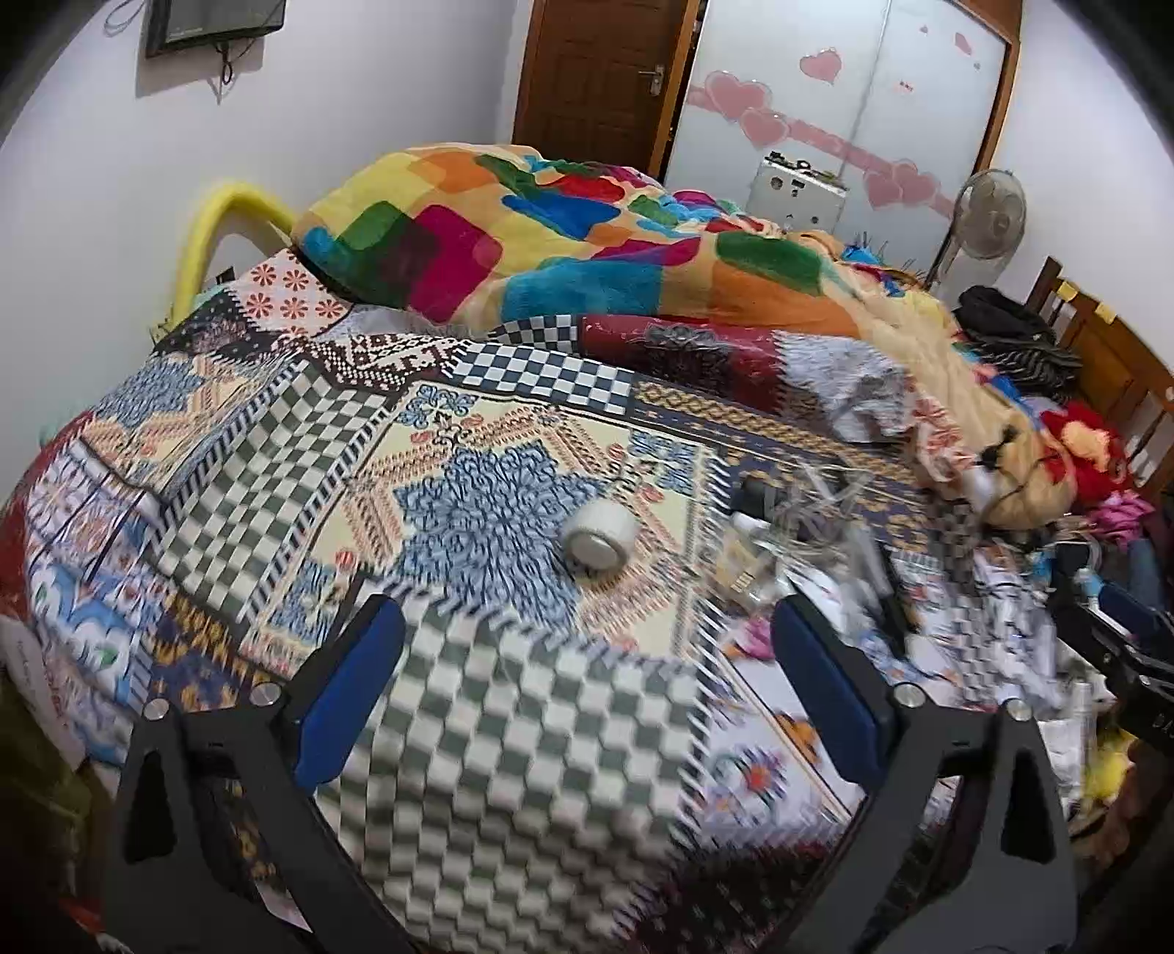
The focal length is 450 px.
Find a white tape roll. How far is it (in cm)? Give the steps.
Pixel: (601, 531)
Endpoints: (571, 515), (632, 553)
Size in the image = √((632 - 571)² + (553 - 515)²) = 72 px
Actual size ≈ 3.7 cm
Distance = focal length · actual size / size in the image = 450 · 3.7 / 72 = 23.1 cm
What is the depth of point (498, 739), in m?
0.176
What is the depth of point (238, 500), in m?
0.232
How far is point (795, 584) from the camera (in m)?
0.241
